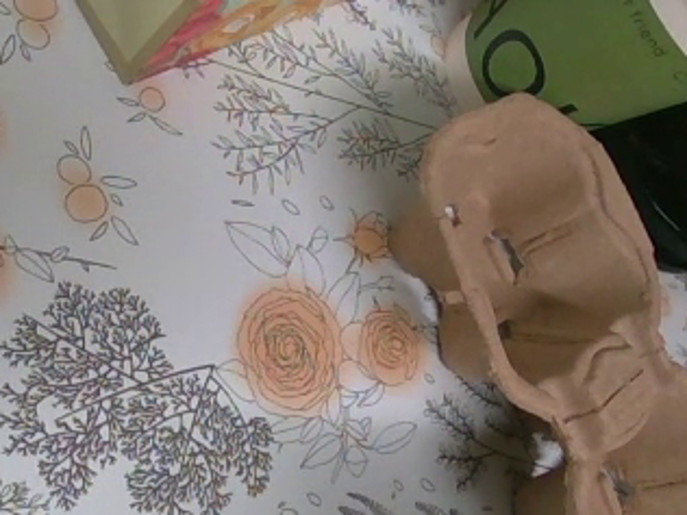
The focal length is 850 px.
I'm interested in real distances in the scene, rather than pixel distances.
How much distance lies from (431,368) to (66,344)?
0.439 feet

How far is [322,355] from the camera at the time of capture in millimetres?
276

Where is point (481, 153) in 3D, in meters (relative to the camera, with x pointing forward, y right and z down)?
(0.296, 0.047, -0.036)

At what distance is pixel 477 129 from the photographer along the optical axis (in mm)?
284

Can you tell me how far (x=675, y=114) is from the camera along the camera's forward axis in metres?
0.35

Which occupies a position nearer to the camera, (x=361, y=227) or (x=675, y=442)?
(x=361, y=227)

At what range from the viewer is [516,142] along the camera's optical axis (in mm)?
311

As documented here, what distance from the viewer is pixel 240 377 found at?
0.835 feet

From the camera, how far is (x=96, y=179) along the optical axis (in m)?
0.24

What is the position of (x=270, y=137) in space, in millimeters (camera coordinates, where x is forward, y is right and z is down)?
(286, -25, -40)

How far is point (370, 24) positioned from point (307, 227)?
9.5cm

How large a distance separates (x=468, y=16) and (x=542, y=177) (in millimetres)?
73

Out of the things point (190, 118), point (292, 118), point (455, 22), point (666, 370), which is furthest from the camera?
point (455, 22)

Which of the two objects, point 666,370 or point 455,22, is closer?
point 666,370

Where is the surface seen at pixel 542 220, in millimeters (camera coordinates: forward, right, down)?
(330, 76, -14)

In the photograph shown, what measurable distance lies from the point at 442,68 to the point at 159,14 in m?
0.15

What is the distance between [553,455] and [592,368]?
0.06 metres

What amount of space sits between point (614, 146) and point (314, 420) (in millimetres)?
186

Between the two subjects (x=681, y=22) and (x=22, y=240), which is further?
(x=681, y=22)

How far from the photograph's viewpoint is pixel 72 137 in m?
0.24

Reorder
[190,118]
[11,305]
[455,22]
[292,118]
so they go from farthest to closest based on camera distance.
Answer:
1. [455,22]
2. [292,118]
3. [190,118]
4. [11,305]

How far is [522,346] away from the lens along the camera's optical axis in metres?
0.31

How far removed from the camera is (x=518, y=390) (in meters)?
0.26
